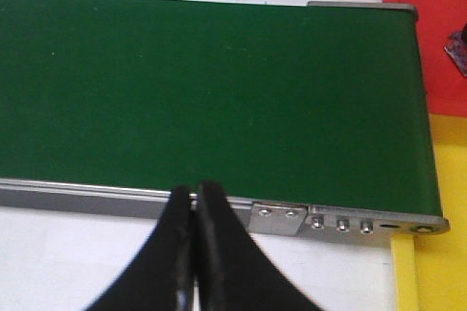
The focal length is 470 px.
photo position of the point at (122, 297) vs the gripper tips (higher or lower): Lower
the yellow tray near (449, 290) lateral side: Right
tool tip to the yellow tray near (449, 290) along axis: 0.153 meters
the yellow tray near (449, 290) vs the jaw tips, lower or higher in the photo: Lower
